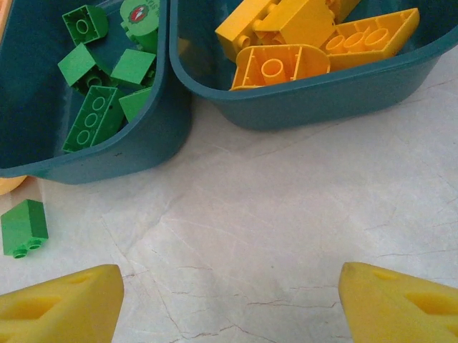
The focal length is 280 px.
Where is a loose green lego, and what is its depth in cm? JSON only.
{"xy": [23, 227], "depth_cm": 23.5}
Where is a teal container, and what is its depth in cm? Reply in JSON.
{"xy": [322, 100], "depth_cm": 15.2}
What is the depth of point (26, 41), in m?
0.26
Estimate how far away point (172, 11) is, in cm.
18.1
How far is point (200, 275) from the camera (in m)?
0.19
